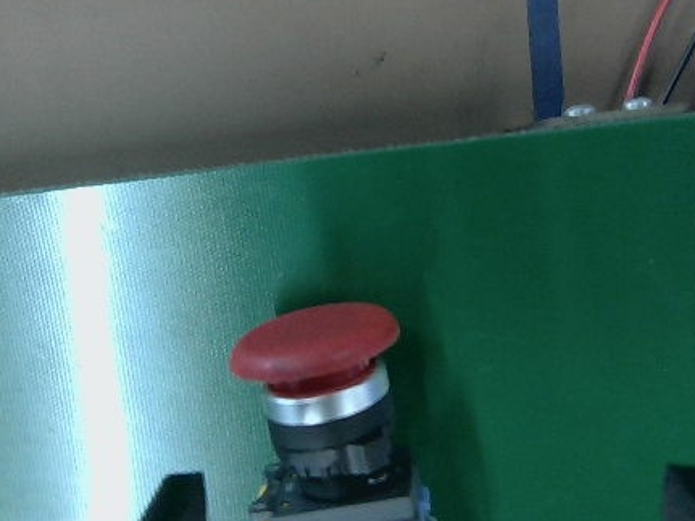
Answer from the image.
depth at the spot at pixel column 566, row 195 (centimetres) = 18
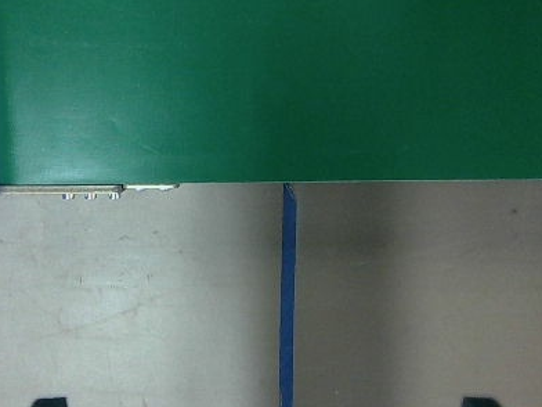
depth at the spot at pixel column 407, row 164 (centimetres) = 39
